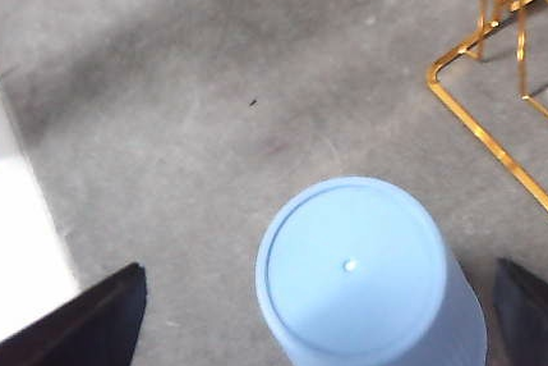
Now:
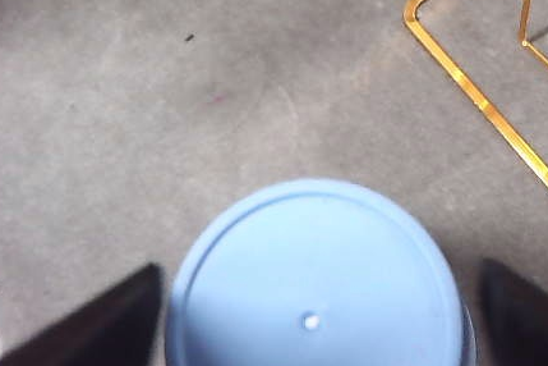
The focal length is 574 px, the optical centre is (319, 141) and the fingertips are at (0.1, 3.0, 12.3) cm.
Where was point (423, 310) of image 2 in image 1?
[421, 254]
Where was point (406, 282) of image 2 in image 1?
[408, 237]
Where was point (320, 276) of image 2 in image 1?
[358, 236]
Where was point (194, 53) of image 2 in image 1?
[257, 114]
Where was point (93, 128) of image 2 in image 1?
[178, 176]
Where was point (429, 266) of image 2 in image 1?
[424, 228]
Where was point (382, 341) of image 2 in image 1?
[399, 274]
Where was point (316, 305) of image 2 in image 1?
[351, 255]
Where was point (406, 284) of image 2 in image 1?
[409, 238]
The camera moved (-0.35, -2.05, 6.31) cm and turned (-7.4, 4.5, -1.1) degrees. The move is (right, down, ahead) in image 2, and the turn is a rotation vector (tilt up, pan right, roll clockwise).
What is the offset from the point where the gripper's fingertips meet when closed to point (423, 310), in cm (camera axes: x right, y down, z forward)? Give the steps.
In image 1: (421, 254)
Lens distortion: small
Corrected for the turn = (421, 254) rotated by (7.4, -4.5, 1.1) degrees = (372, 179)
Shift in y = 179 - 310 = -131 px
Pixels from centre = 179 - 141 = 38 px
Depth = (focal length * move down - pixels from centre * move ahead) / shift = (574 * (-2.05) - 38 * 6.31) / (-131) = (-1176.7 - 239.78) / (-131) = -1416.48 / (-131) = 10.8 cm
Right of the camera = (x - centre x) * depth / focal length = (423 - 319) * 10.8 / 574 = 2.0 cm
Down from the camera = (y - centre y) * depth / focal length = (310 - 141) * 10.8 / 574 = 3.2 cm
From the fingertips = (right, down, depth) - fingertips = (2.0, 3.2, 10.8) - (0.1, 3.0, 12.3) = (1.9, 0.2, -1.5) cm
Between the fingers? yes
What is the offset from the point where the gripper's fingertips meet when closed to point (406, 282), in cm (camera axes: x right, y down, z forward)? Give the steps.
In image 1: (408, 237)
Lens distortion: small
Corrected for the turn = (408, 237) rotated by (7.4, -4.5, 1.1) degrees = (360, 163)
Shift in y = 163 - 282 = -119 px
Pixels from centre = 163 - 141 = 22 px
Depth = (focal length * move down - pixels from centre * move ahead) / shift = (574 * (-2.05) - 22 * 6.31) / (-119) = (-1176.7 - 138.82) / (-119) = -1315.52 / (-119) = 11.1 cm
Right of the camera = (x - centre x) * depth / focal length = (406 - 319) * 11.1 / 574 = 1.7 cm
Down from the camera = (y - centre y) * depth / focal length = (282 - 141) * 11.1 / 574 = 2.7 cm
From the fingertips = (right, down, depth) - fingertips = (1.7, 2.7, 11.1) - (0.1, 3.0, 12.3) = (1.6, -0.3, -1.2) cm
Between the fingers? yes
